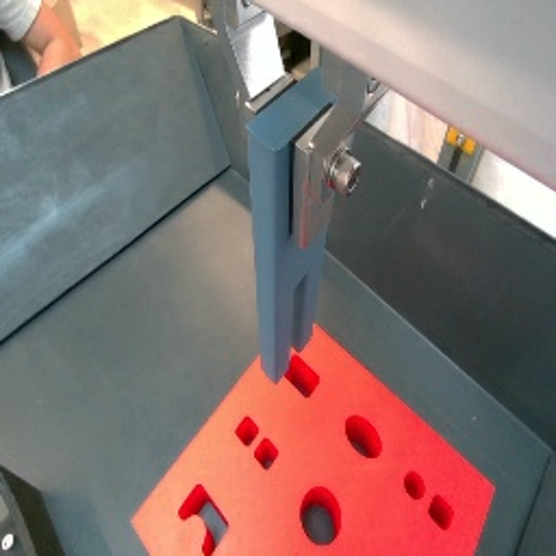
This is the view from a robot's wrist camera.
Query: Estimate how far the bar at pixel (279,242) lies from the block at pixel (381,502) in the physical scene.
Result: 24.0 cm
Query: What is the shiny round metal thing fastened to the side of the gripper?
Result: A bolt
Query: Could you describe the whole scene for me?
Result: A dark grey bin with sloping sides holds a flat red board with round, square and irregular holes cut into it. Above it, a metal gripper holds a long blue-grey piece with a slot at its lower end. Part of a person's arm can be seen beyond the bin at the top left.
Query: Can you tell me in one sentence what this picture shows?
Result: A metal gripper holds a blue-grey slotted piece above a red board with cut-out holes, inside a dark grey bin.
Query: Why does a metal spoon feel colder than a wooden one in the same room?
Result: Metal conducts heat away from your hand faster than wood does.
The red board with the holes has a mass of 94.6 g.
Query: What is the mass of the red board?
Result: 94.6 g
